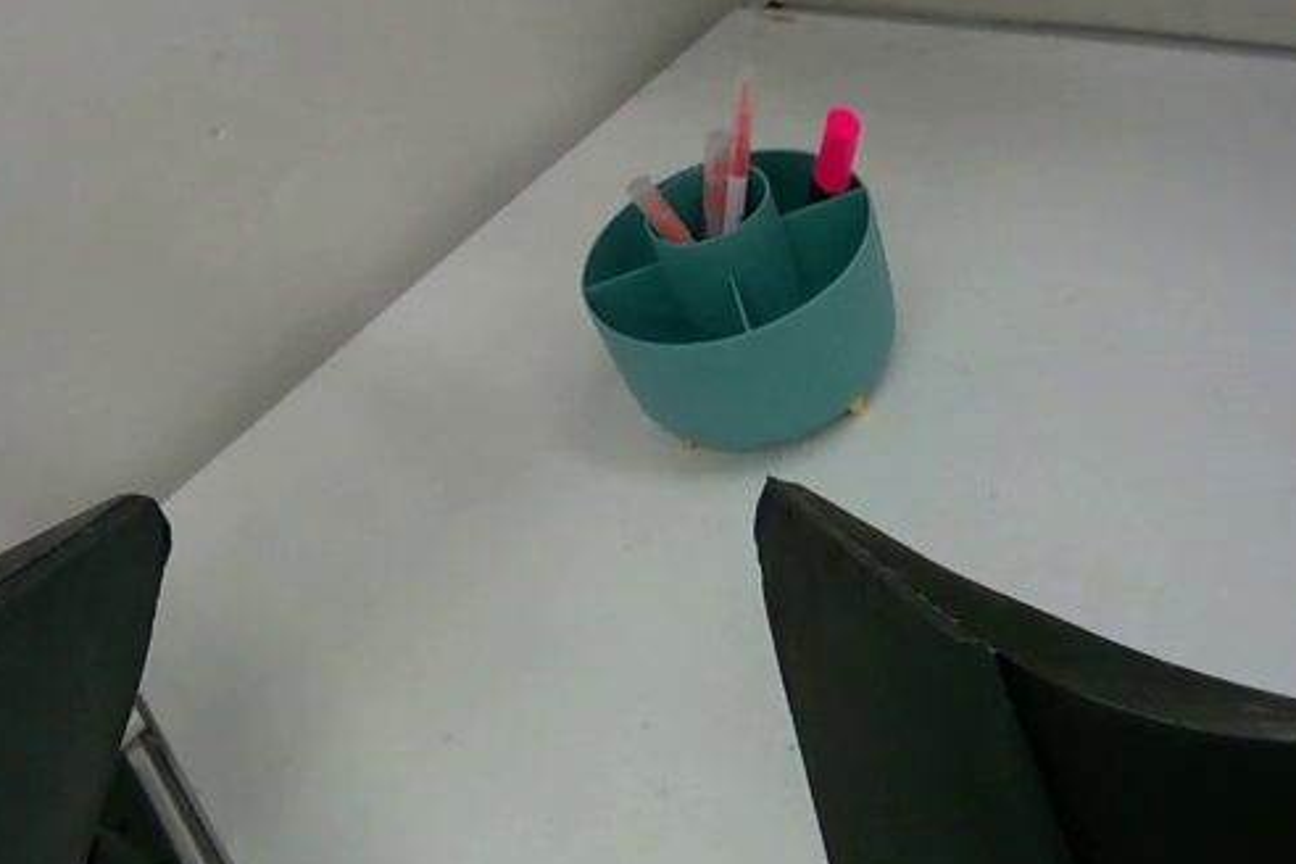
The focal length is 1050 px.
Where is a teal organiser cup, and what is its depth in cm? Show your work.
Pixel: (749, 333)
Endpoints: (614, 361), (883, 253)
Size in the image = √((883 − 614)² + (361 − 253)²) = 290 px
Real size ≈ 13.5 cm
Depth = focal length × real size / size in the image = 1050 × 13.5 / 290 = 48.9 cm
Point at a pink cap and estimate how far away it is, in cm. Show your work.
Pixel: (833, 175)
Endpoints: (828, 194), (847, 109)
Size in the image = √((847 − 828)² + (194 − 109)²) = 87 px
Real size ≈ 4.1 cm
Depth = focal length × real size / size in the image = 1050 × 4.1 / 87 = 49.5 cm
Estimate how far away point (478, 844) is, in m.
0.453
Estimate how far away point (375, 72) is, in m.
0.760
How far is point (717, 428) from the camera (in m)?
0.517
